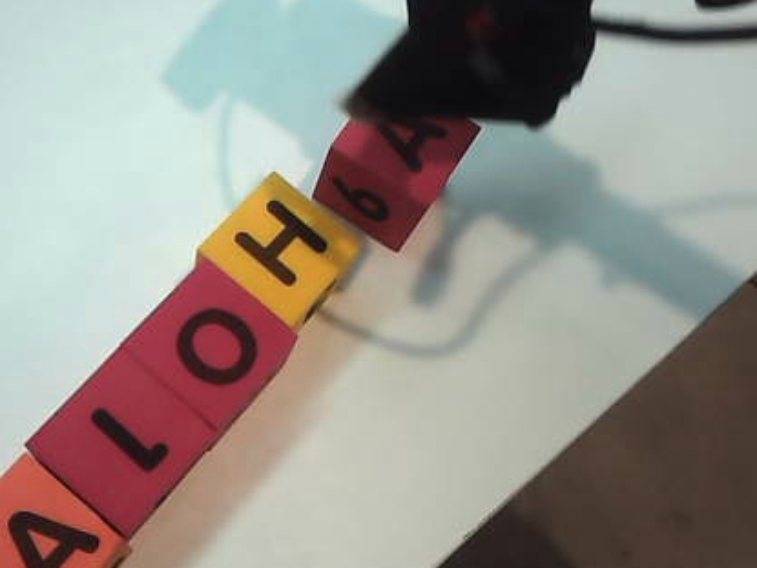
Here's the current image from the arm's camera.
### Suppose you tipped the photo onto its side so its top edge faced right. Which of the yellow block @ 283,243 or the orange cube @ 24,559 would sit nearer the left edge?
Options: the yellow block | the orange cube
the orange cube

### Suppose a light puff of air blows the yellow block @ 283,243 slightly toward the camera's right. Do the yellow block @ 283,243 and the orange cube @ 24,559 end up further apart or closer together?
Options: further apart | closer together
further apart

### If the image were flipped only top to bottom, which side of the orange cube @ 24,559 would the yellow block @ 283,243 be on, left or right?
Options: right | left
right

